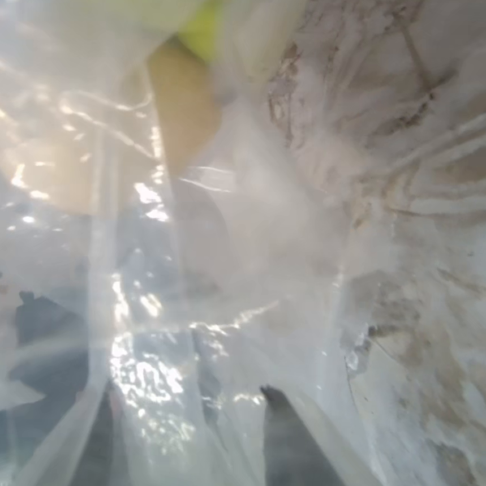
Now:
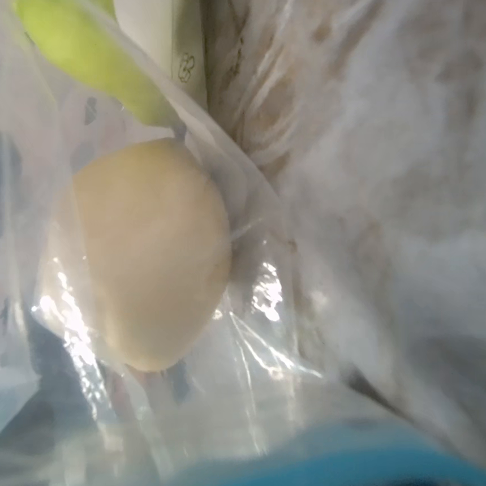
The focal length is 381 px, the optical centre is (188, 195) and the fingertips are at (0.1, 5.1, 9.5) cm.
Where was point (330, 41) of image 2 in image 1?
out of view
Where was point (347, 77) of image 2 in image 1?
out of view
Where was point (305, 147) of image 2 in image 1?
out of view
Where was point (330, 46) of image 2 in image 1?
out of view
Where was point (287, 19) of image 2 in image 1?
out of view
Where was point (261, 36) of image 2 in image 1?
[474, 99]
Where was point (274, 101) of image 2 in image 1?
[485, 159]
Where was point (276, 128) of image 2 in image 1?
[484, 183]
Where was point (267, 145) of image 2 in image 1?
[462, 197]
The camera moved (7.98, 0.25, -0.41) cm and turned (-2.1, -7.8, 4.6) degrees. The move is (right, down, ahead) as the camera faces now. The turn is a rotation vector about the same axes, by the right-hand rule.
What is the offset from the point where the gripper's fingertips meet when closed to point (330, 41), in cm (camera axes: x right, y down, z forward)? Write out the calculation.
Match in image 1: out of view, so can't triangulate
Depth by eye ~ 7.9 cm
Right of the camera ~ 2.9 cm
Down from the camera ~ -3.0 cm
Offset = (right, down, depth) - fingertips = (2.9, -3.0, 7.9) - (0.1, 5.1, 9.5) = (2.8, -8.1, -1.6) cm
Between the fingers? no
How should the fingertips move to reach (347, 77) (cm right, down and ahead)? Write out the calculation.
Match in image 1: out of view, so can't triangulate
Depth by eye ~ 7.6 cm
Right of the camera ~ 3.1 cm
Down from the camera ~ -2.2 cm
Offset = (right, down, depth) - fingertips = (3.1, -2.2, 7.6) - (0.1, 5.1, 9.5) = (3.0, -7.3, -1.9) cm
Between the fingers? no
